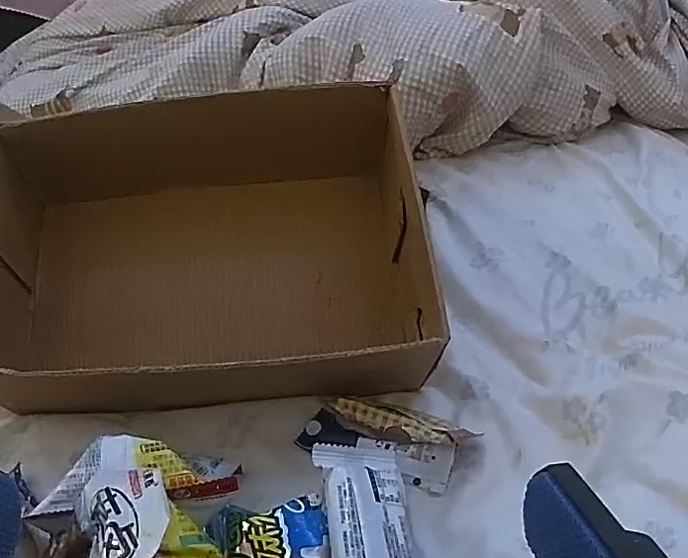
**Which is closest to the camera between pixel (424,492) and pixel (274,97)?
(A) pixel (274,97) (B) pixel (424,492)**
B

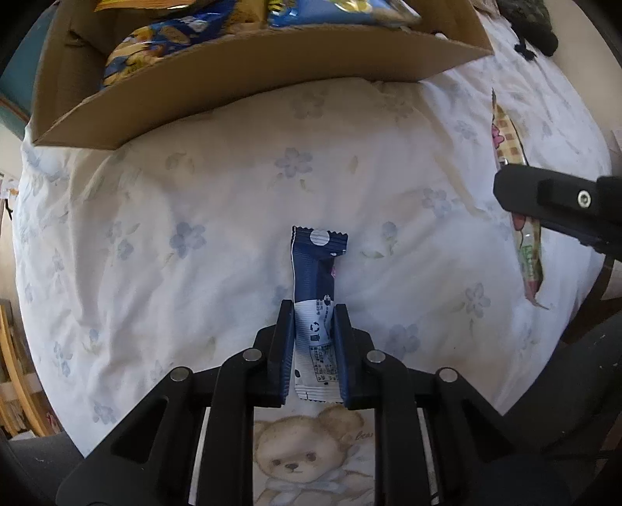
**Which is closest to the camera between pixel (320,238) and pixel (345,377)?
(A) pixel (320,238) (B) pixel (345,377)**
B

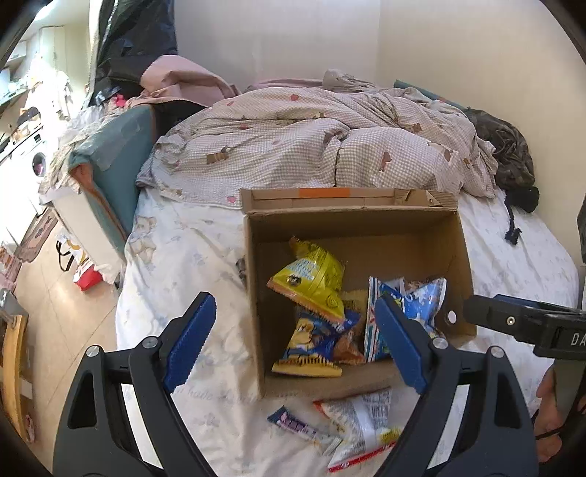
**Which is closest to the camera between pixel (227,338) and pixel (177,366)?
(A) pixel (177,366) (B) pixel (227,338)**
A

